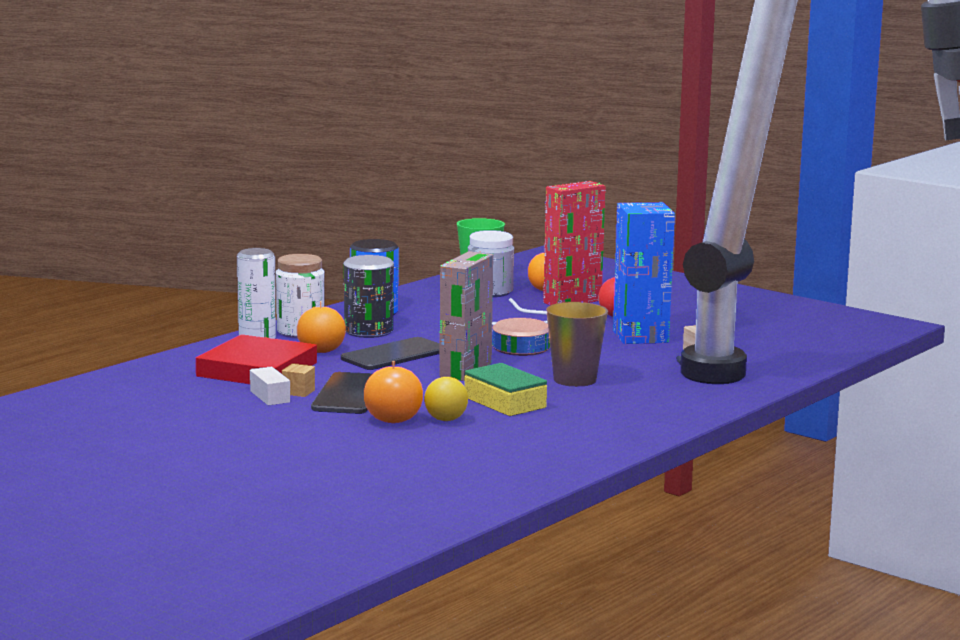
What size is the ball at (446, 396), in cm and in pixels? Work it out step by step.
Actual span ≈ 5.5 cm
Edge pixels: (446, 377), (446, 420)
Span in pixels = 420 − 377 = 43 px
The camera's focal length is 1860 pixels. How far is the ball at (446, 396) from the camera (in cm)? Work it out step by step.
Distance = focal length × actual span / span in pixels = 1860 × 5.5 / 43 = 237.9 cm
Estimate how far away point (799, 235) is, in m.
4.85
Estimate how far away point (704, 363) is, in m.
2.55
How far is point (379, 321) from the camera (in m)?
2.75
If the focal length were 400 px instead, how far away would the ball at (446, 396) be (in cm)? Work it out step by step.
Distance = focal length × actual span / span in pixels = 400 × 5.5 / 43 = 51.2 cm
